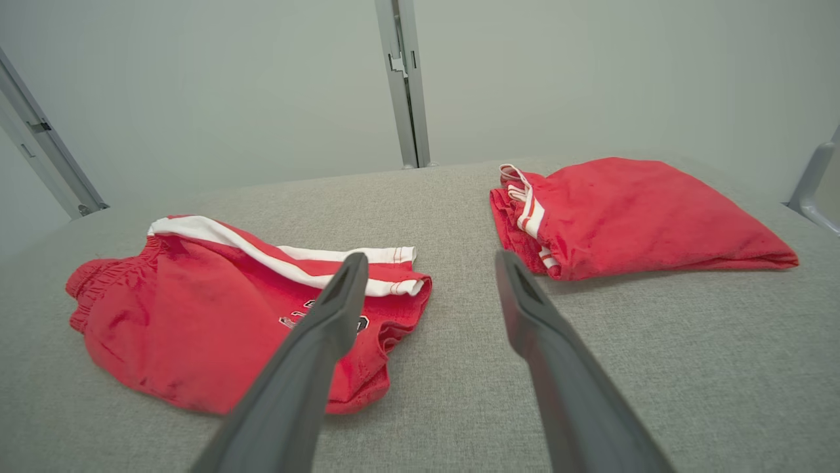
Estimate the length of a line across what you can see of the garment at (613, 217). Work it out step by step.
True size ~ 21.6 cm
Endpoints: (496, 224), (743, 210)
Size in the image = sqrt((743 - 496)**2 + (224 - 210)**2) = 247 px
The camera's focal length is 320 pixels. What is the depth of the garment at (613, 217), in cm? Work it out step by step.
Depth = focal length * true size / size in the image = 320 * 21.6 / 247 = 28.0 cm
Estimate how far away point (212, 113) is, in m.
0.842
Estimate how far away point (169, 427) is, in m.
0.206
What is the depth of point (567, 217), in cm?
27.4
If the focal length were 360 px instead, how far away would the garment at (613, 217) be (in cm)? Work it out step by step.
Depth = focal length * true size / size in the image = 360 * 21.6 / 247 = 31.5 cm
